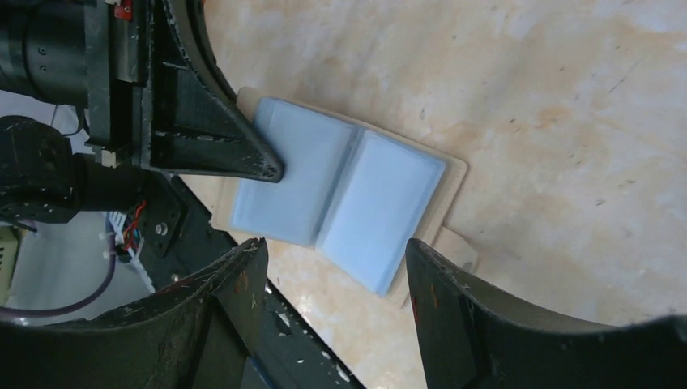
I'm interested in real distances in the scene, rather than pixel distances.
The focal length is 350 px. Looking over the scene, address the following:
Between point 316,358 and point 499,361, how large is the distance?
230 millimetres

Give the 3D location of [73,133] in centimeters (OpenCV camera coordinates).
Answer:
(-38.8, -9.1, 49.7)

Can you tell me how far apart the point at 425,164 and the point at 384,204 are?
0.122 feet

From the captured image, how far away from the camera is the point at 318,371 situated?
10.43 inches

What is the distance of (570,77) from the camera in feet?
0.59

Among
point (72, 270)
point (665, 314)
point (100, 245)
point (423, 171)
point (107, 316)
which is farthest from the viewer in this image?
point (72, 270)

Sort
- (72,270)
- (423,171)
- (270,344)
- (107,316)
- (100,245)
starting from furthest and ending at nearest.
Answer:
(72,270) > (100,245) > (270,344) > (423,171) > (107,316)

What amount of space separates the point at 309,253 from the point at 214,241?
0.385 feet

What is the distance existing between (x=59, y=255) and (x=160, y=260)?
298 mm

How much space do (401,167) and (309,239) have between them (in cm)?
8.5

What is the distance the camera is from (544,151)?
0.610 feet

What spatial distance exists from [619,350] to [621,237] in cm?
16.3

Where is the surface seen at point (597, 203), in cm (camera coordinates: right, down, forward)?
(12.6, 0.3, 17.3)

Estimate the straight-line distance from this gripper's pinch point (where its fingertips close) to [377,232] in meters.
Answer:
0.09

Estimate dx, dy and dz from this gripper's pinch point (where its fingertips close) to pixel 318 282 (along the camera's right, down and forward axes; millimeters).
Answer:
(-15, 45, 120)

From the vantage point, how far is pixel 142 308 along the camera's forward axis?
0.08m

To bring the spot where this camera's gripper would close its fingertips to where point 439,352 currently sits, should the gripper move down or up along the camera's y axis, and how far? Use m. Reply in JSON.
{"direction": "down", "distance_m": 0.023}

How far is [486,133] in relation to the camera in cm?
20.3

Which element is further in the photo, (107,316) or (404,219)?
(404,219)

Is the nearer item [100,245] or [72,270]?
[100,245]

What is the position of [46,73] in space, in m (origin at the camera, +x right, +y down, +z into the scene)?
(-0.154, -0.064, 0.179)

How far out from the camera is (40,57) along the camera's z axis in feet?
0.57

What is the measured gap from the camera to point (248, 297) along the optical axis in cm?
11.9

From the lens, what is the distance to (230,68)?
1.091 feet

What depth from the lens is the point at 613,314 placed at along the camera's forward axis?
16.8 centimetres

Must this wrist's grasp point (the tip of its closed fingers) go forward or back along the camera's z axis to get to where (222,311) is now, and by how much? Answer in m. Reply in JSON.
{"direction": "back", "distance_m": 0.055}

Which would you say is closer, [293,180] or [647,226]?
[647,226]
